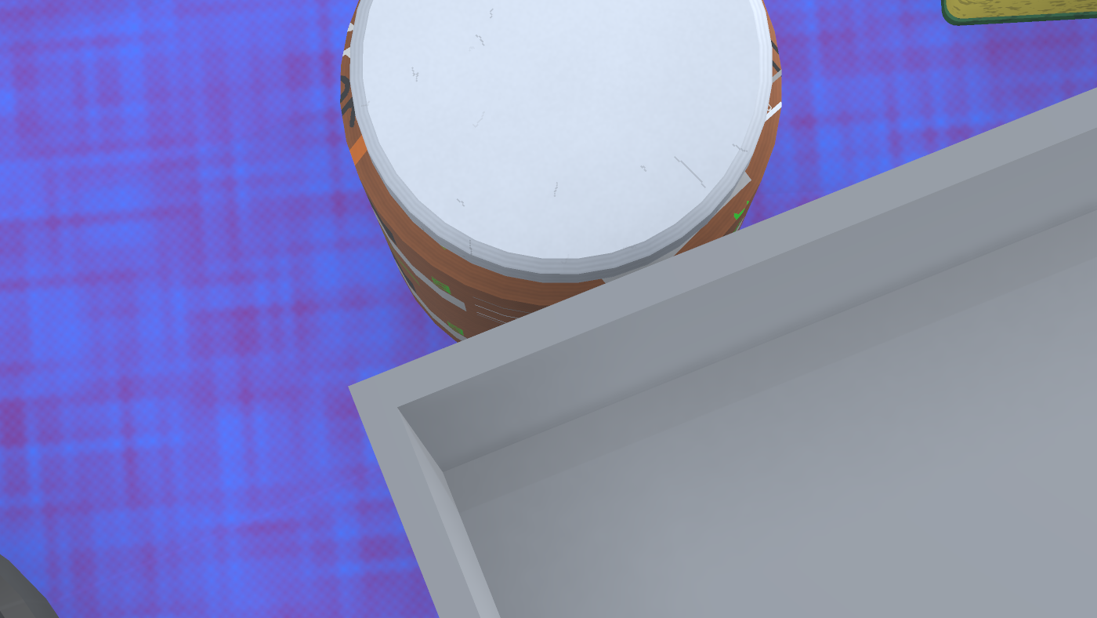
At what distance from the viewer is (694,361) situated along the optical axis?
557 millimetres

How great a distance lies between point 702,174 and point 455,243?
0.037 m

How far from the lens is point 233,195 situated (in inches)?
23.26

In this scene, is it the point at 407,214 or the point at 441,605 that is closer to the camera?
the point at 441,605

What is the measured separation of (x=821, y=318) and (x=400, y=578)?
0.311 feet

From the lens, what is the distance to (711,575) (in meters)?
0.580

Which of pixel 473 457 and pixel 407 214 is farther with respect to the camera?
pixel 473 457

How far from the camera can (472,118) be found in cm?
44.1

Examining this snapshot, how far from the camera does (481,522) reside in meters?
0.581

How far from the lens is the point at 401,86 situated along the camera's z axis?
44.1 centimetres

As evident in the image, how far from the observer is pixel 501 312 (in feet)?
1.573

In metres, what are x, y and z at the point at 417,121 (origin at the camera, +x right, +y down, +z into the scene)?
(-0.019, -0.027, 0.441)

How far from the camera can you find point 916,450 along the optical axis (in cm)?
58.2

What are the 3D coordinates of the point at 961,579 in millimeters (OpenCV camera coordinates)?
(79, 52, 580)

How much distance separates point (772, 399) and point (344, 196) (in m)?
0.092

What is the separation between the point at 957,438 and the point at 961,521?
16 millimetres

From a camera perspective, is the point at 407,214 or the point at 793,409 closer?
the point at 407,214
